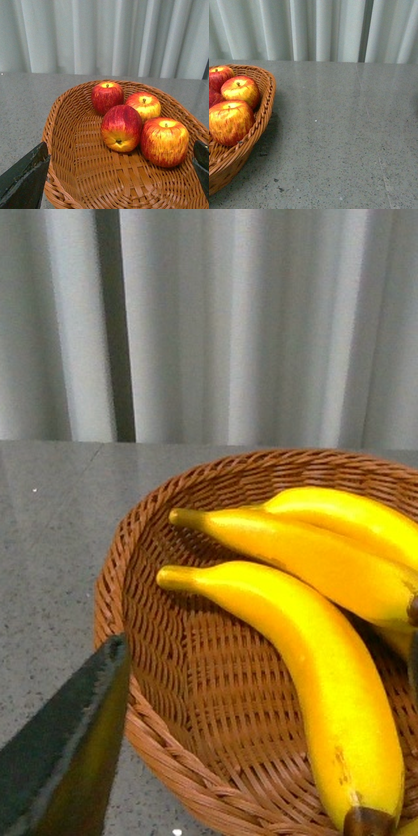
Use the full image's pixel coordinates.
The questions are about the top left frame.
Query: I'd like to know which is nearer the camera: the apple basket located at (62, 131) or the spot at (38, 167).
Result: The spot at (38, 167) is closest.
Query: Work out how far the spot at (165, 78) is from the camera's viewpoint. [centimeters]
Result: The camera is 65.0 cm from the spot at (165, 78).
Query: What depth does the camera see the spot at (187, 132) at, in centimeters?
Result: The spot at (187, 132) sits about 24.1 cm away.
